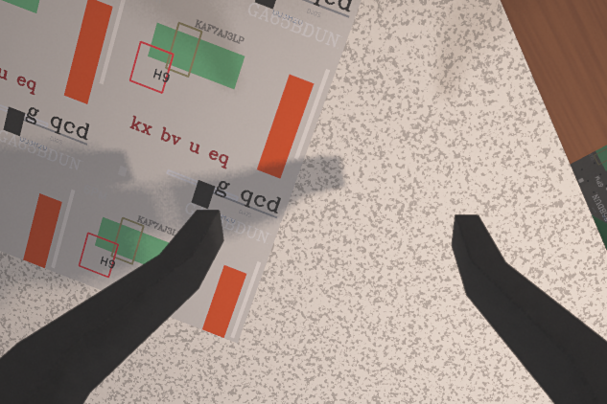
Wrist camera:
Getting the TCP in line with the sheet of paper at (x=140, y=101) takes 11.3 cm to the left and 2.2 cm up.
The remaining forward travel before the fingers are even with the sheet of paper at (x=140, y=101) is 9.1 cm.
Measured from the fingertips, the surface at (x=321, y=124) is 8.6 cm away.
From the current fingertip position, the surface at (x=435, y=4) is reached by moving 4.5 cm to the right, 7.2 cm up and 9.8 cm forward.
